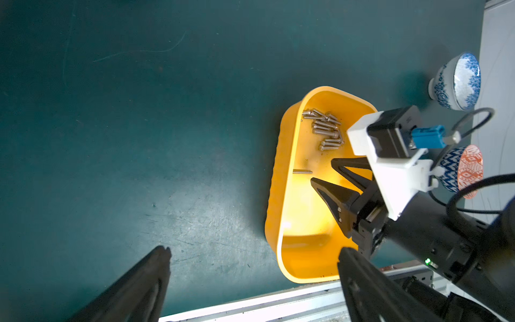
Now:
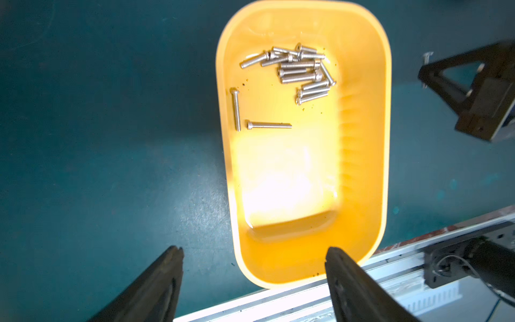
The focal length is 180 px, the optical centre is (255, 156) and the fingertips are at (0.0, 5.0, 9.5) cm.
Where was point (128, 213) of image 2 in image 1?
[181, 201]
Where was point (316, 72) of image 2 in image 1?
[335, 132]
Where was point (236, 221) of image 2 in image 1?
[280, 227]
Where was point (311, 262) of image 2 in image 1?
[316, 267]
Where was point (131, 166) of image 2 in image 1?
[196, 162]
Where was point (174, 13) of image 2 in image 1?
[259, 66]
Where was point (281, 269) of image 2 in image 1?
[300, 269]
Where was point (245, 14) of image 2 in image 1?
[319, 90]
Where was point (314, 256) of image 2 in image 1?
[317, 263]
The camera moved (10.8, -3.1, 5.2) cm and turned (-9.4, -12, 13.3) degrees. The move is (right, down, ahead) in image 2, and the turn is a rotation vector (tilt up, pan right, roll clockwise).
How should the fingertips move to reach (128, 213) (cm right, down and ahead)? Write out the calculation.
Match in image 1: (181, 201)
Lens distortion: small
Corrected for the turn = (181, 201) rotated by (9.4, 12, -13.3) degrees = (231, 179)
Shift in x = 231 - 128 = 103 px
Pixels from centre = 231 - 255 = -24 px
Depth = (focal length * move right - pixels from centre * move ahead) / shift = (180 * 10.8 - (-24) * 5.2) / 103 = (1944 - (-124.8)) / 103 = 2068.8 / 103 = 20.1 cm
Right of the camera ~ -14.2 cm
Down from the camera ~ 6.0 cm
Offset = (right, down, depth) - fingertips = (-14.2, 6.0, 20.1) - (0.0, 5.0, 9.5) = (-14.2, 1.0, 10.6) cm
Would closing now pinch that exact spot? no
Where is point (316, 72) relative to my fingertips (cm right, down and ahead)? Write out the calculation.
Match in image 1: (335, 132)
Lens distortion: small
Corrected for the turn = (335, 132) rotated by (9.4, 12, -13.3) degrees = (378, 70)
Shift in x = 378 - 316 = 62 px
Pixels from centre = 378 - 255 = 123 px
Depth = (focal length * move right - pixels from centre * move ahead) / shift = (180 * 10.8 - 123 * 5.2) / 62 = (1944 - 639.6) / 62 = 1304.4 / 62 = 21.0 cm
Right of the camera ~ 7.2 cm
Down from the camera ~ -9.2 cm
Offset = (right, down, depth) - fingertips = (7.2, -9.2, 21.0) - (0.0, 5.0, 9.5) = (7.2, -14.2, 11.5) cm
Would closing now pinch that exact spot? no
